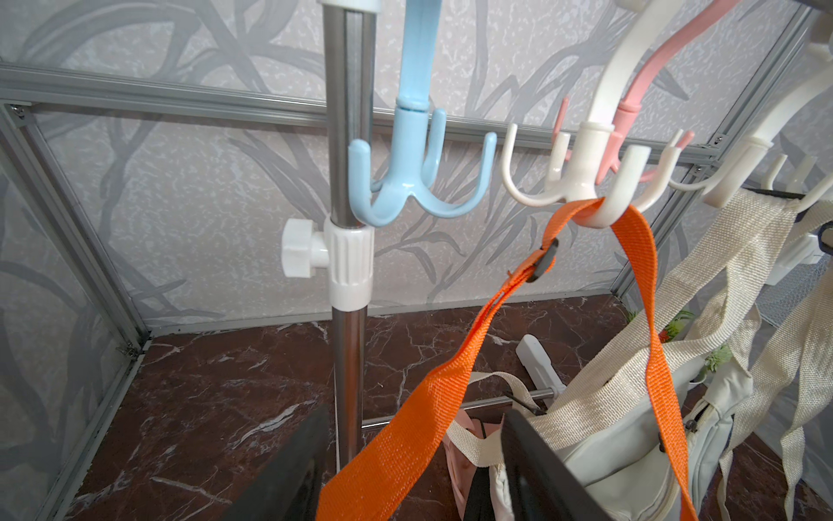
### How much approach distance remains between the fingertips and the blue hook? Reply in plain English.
About 7.1 centimeters.

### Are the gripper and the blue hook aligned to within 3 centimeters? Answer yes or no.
No.

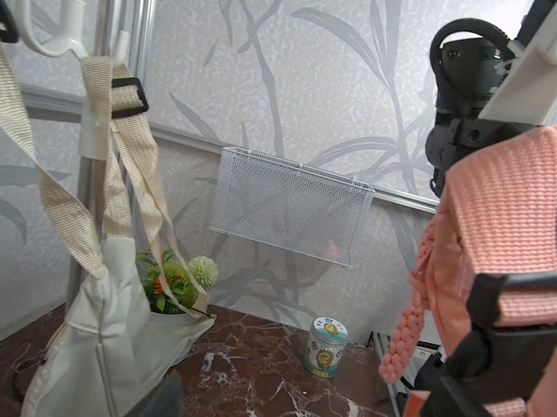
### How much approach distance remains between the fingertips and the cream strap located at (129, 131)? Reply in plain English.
About 21.6 centimeters.

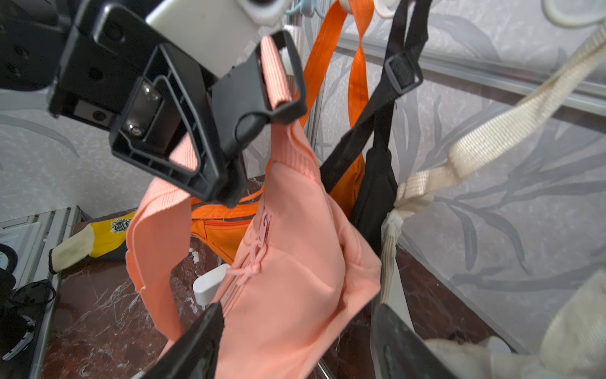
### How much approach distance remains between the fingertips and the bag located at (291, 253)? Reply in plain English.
About 6.5 centimeters.

